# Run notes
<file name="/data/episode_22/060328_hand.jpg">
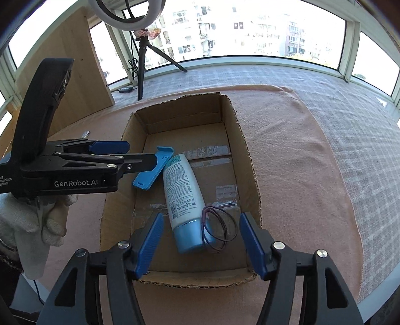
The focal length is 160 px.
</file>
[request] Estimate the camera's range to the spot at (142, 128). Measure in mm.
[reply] 280 millimeters.
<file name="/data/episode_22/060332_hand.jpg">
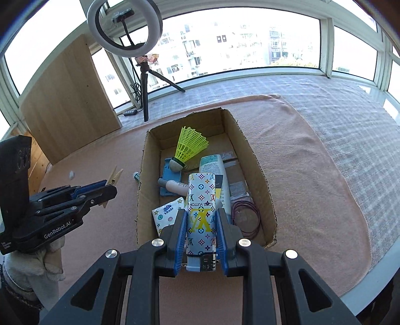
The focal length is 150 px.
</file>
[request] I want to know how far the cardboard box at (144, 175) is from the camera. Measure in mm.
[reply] 242 millimeters.
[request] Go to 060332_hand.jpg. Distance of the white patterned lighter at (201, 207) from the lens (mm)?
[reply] 115 millimeters.
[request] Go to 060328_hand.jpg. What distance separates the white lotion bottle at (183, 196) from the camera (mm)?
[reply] 178 millimeters.
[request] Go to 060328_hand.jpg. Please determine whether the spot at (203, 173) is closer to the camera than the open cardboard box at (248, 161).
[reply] No.
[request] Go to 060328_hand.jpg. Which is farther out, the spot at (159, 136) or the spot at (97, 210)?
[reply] The spot at (159, 136).
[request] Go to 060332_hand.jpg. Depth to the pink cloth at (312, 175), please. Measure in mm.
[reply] 226 millimeters.
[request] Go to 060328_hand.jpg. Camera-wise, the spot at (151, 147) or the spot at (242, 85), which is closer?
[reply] The spot at (151, 147).
